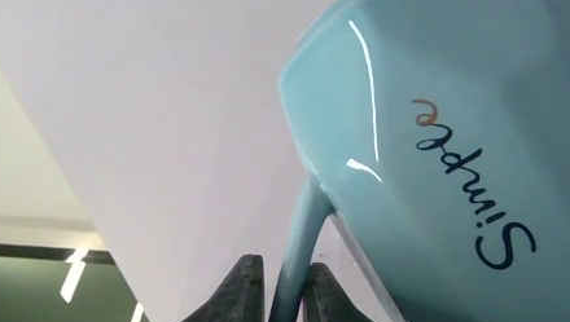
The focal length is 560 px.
How much distance separates the camera from the spot at [324, 182]? Measure in cm. Tell me briefly. Roughly 12.2cm.
closer one? the spot at [52, 34] / the spot at [561, 167]
Tell me briefly. The spot at [561, 167], it seems.
Let me know the depth of the spot at [96, 176]. Measure in cm. Tell me briefly. Looks like 74.3cm.
What is the depth value of the spot at [524, 7]? Measure in cm. Answer in a sentence. Its depth is about 10.6cm.
